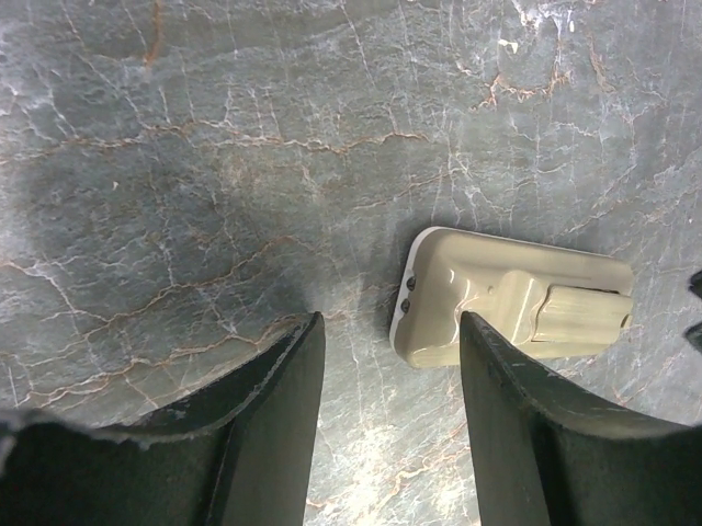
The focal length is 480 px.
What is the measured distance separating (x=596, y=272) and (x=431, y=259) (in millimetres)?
90

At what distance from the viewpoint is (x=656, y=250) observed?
0.838 ft

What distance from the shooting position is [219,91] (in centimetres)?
12.1

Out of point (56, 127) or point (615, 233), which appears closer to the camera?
point (56, 127)

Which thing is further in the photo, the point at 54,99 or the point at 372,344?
the point at 372,344

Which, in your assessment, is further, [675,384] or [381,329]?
[675,384]

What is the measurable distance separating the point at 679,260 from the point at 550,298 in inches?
6.41

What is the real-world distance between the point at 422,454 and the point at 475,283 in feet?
0.299

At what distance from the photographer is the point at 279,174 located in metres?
0.135

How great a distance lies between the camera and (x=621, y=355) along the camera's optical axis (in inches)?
10.67

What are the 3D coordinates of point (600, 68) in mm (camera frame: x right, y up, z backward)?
(104, 81, -187)

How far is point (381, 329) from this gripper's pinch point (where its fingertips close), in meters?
0.022

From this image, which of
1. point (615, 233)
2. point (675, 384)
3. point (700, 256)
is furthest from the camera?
point (675, 384)

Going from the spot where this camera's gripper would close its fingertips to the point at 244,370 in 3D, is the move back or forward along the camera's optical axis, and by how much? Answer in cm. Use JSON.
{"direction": "back", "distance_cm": 4.9}

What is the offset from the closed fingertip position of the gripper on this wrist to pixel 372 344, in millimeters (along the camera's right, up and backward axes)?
(-5, -10, -22)

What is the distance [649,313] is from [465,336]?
0.692 feet

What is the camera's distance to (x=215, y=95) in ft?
0.397

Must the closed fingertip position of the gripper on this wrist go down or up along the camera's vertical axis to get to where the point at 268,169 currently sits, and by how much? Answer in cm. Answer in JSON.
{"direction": "up", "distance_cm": 4.5}

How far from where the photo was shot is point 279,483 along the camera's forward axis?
0.299 feet

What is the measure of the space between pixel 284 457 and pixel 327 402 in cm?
7.5

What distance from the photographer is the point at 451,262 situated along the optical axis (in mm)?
151

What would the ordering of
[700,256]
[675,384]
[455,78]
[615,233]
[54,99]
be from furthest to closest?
[675,384] → [700,256] → [615,233] → [455,78] → [54,99]

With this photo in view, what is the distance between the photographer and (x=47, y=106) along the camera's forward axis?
0.349 ft

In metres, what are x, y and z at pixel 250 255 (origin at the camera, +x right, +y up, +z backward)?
(-0.028, 0.002, -0.138)

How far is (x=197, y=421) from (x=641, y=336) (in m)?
0.289

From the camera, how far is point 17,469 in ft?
0.115

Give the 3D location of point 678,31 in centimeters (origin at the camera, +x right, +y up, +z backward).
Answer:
(15.3, 10.9, -20.6)
